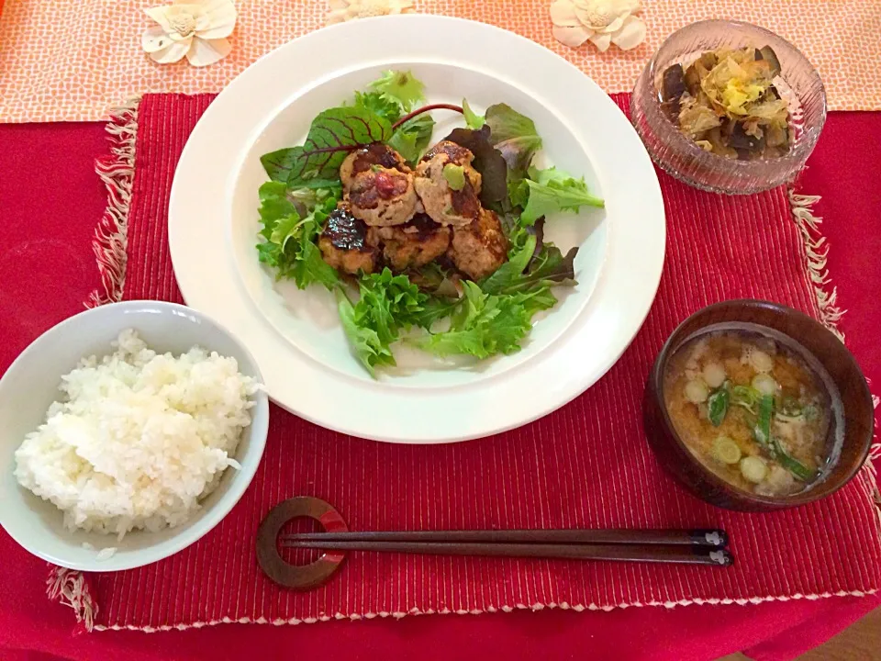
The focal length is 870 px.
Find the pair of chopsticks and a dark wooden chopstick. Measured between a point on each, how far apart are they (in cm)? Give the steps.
Pair of chopsticks: at (539, 544), depth: about 41.2 cm
Dark wooden chopstick: at (534, 552), depth: about 41.1 cm
Difference in the image plane: about 0.4 cm
Depth difference = 41.2 - 41.1 = 0.1 cm
Distance = sqrt(difference in the image plane^2 + depth difference^2) = sqrt(0.4^2 + 0.1^2) = 0.4 cm
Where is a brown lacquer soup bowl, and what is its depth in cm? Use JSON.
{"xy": [756, 407], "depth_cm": 42.2}
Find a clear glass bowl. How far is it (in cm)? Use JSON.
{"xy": [713, 163], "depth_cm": 48.9}
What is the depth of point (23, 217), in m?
0.486
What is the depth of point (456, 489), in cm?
43.4
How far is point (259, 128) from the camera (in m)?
0.474
